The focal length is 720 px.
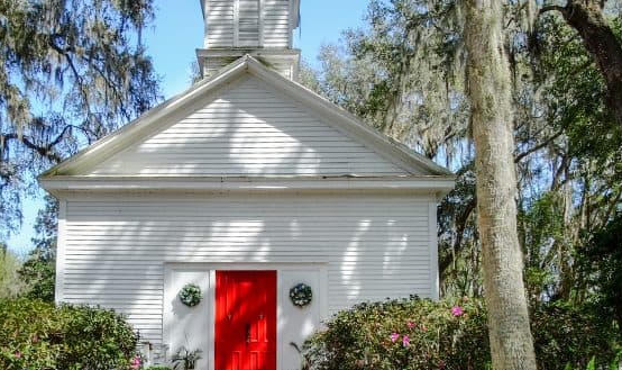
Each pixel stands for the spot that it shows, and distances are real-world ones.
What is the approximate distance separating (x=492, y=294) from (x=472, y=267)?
1777 centimetres

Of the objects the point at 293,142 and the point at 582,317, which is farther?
the point at 293,142

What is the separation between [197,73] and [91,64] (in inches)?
470

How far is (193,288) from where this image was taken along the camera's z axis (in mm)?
13445

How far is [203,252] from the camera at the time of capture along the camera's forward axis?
13.7 meters

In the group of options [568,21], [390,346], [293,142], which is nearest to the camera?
[390,346]

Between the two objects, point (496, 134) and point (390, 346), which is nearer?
point (496, 134)

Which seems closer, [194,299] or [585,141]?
[194,299]

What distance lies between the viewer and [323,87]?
3158cm

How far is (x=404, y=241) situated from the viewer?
1399cm

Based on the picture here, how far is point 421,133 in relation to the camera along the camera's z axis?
21.8 meters

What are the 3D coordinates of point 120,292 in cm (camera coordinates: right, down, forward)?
(-365, 206, 1336)

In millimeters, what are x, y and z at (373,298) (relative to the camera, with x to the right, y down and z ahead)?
(1163, 2156, 13653)

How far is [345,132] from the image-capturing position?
14.5 meters

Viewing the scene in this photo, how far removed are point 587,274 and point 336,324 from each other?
8792 mm

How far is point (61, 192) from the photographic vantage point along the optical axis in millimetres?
13591

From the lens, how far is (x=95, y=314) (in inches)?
406

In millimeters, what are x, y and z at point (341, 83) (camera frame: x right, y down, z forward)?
(1222, -4182, 30722)

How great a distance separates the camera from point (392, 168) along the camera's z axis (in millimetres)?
14324

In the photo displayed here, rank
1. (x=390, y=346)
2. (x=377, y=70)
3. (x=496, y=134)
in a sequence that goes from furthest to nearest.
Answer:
(x=377, y=70) > (x=390, y=346) > (x=496, y=134)

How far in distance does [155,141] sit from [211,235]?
2.28 m

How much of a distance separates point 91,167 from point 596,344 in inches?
379

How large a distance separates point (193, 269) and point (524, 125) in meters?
12.5
